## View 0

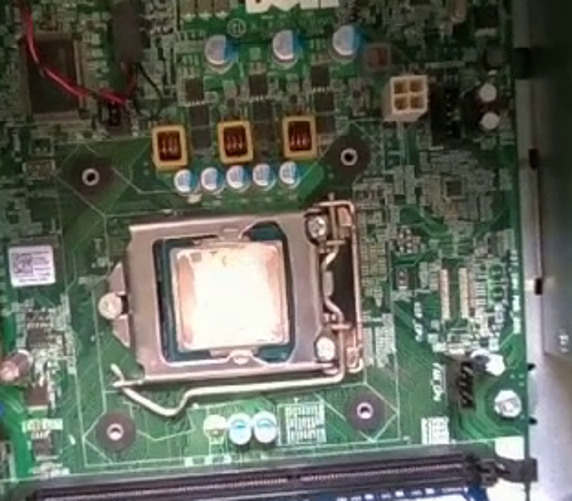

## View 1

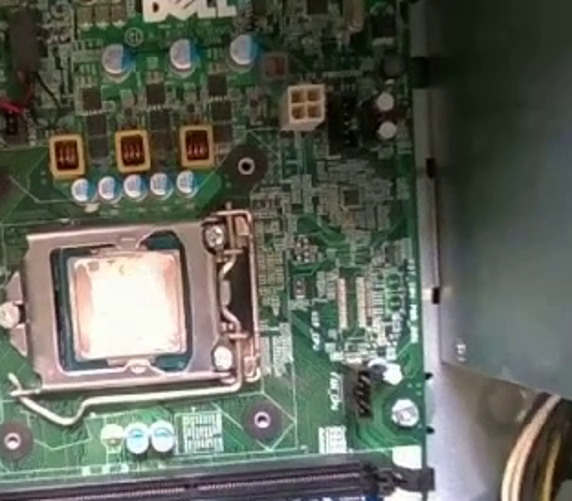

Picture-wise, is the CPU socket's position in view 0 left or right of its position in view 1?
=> right
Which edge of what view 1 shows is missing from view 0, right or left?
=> right
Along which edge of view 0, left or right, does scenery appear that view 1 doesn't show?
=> left
